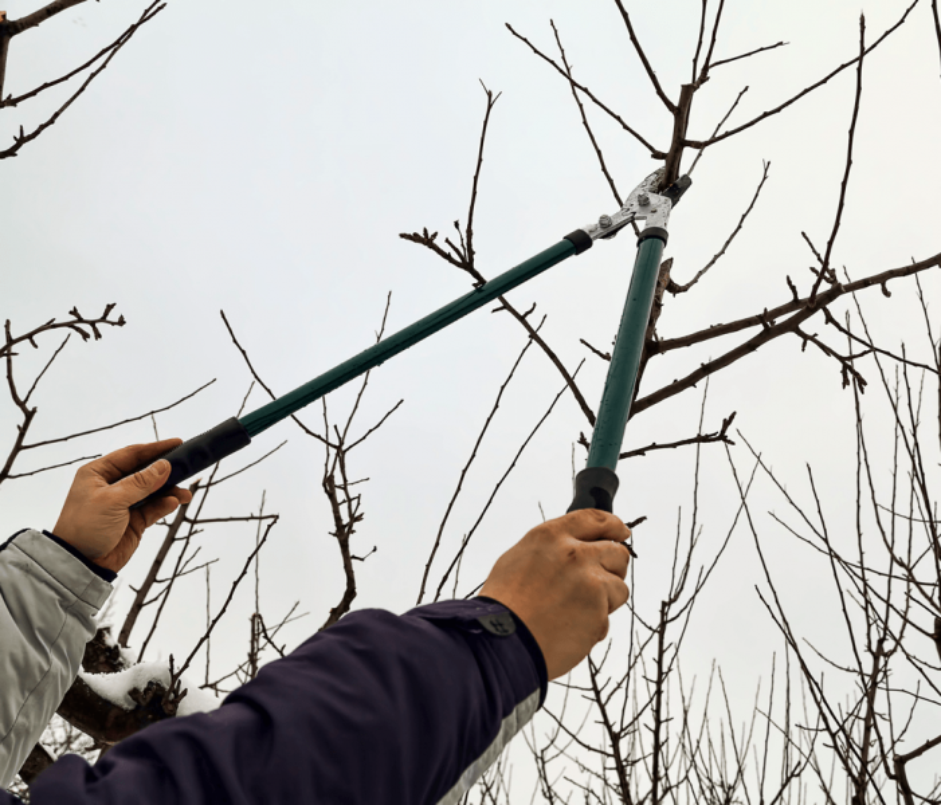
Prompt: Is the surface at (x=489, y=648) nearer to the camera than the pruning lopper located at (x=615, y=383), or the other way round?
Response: surface at (x=489, y=648)

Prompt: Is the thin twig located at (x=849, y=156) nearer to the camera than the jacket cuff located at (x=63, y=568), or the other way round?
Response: jacket cuff

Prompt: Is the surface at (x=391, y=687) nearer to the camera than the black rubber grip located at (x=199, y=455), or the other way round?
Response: surface at (x=391, y=687)

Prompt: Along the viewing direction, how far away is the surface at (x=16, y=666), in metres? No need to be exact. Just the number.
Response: 0.70

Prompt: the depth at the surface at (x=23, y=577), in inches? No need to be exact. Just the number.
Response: 28

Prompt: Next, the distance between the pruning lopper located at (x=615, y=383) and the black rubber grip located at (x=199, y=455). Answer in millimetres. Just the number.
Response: 358

